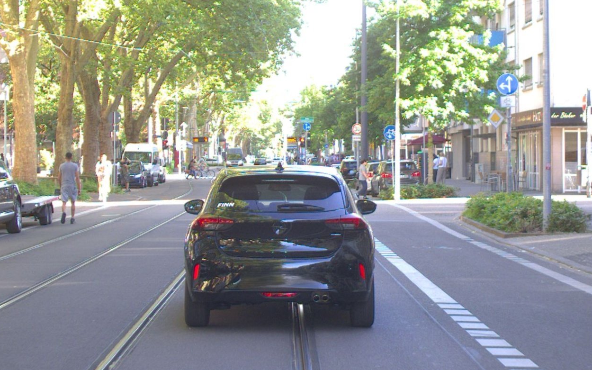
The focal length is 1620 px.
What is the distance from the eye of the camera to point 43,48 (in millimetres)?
68404

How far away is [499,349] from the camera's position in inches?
524

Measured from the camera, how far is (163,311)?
53.1ft

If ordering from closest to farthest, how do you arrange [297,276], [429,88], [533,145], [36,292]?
[297,276]
[36,292]
[429,88]
[533,145]

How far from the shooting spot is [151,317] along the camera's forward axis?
617 inches

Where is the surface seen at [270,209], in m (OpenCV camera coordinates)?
(-0.21, 0.20, 13.79)

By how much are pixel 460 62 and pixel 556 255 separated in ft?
114

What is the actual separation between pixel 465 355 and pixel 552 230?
21.9 metres

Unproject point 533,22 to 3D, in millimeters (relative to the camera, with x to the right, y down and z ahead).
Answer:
(10719, -7278, 73027)

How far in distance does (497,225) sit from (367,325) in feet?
78.5

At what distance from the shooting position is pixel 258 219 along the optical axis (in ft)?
45.0

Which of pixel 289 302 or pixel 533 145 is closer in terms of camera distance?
pixel 289 302

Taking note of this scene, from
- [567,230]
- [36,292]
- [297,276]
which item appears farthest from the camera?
[567,230]

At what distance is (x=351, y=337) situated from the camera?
45.4ft

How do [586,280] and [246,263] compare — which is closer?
[246,263]

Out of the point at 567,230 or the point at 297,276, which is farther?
the point at 567,230

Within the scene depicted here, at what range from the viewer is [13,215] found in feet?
108

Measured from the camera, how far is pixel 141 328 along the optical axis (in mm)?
14584

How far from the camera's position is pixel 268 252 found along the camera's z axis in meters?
13.5

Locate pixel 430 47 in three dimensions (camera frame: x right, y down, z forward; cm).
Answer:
(530, -540, 6383)

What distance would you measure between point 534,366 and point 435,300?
5.68 meters

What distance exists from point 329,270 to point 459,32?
49.8 meters

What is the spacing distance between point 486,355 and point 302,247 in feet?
6.18
